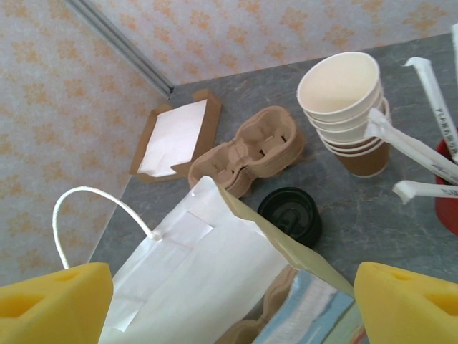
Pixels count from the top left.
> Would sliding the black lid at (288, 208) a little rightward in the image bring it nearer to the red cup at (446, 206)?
Yes
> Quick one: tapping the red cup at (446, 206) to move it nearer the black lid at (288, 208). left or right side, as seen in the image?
Right
